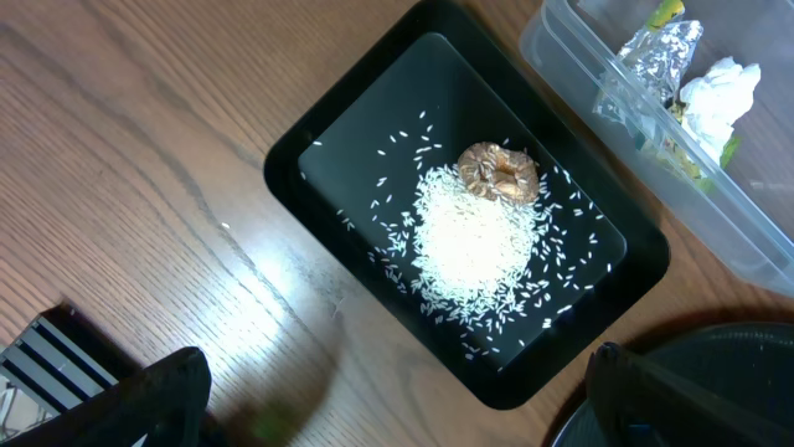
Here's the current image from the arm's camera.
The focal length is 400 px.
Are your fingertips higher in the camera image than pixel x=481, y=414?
Yes.
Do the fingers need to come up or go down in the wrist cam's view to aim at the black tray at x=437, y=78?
Move up in the image.
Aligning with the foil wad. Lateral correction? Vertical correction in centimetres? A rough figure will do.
Needs 19 cm to the right and 5 cm up to point at the foil wad.
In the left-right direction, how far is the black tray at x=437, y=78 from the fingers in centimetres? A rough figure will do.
Estimate: 3 cm to the right.
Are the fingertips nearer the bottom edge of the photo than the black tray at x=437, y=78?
Yes.
